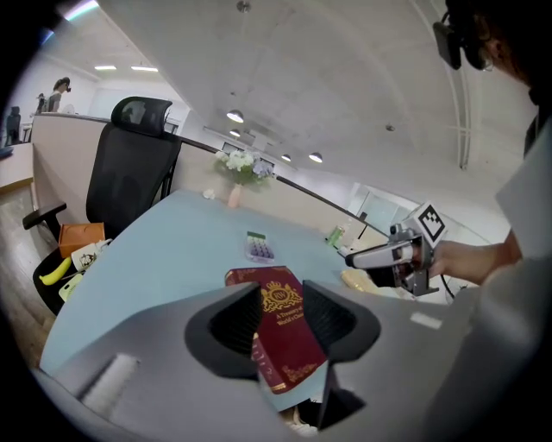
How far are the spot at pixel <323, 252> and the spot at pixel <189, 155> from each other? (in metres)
0.876 m
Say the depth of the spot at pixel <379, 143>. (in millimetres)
3209 mm
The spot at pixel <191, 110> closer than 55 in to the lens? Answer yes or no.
No
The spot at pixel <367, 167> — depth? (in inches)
143.9 in
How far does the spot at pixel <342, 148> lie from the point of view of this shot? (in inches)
178.7 in
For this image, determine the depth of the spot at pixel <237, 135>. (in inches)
215.4 in
